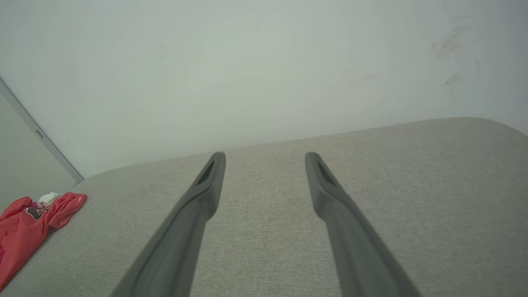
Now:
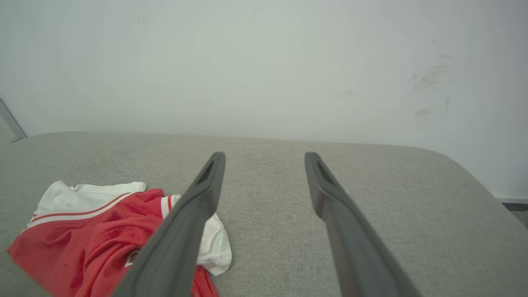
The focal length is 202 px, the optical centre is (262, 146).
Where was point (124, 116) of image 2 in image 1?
[162, 146]
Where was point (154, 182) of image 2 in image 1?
hidden
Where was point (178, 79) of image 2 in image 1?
[202, 103]
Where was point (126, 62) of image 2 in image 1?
[155, 97]
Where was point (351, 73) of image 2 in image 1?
[364, 58]
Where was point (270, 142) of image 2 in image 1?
[296, 142]
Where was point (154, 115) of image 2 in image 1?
[186, 139]
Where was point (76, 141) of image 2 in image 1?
[126, 174]
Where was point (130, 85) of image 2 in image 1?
[162, 117]
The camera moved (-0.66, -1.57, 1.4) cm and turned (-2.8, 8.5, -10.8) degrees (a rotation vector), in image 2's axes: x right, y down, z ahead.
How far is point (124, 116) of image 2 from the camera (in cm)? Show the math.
Same point in image 1: (162, 146)
Lens distortion: small
Corrected for the turn = (162, 146) rotated by (2.8, -8.5, 10.8) degrees = (124, 112)
Parallax in y = 112 - 116 = -4 px, too small to triangulate
Depth by eye ≈ 66.9 cm
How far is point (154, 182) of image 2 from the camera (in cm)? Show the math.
Same point in image 1: hidden, so can't triangulate
Depth by eye ≈ 33.5 cm
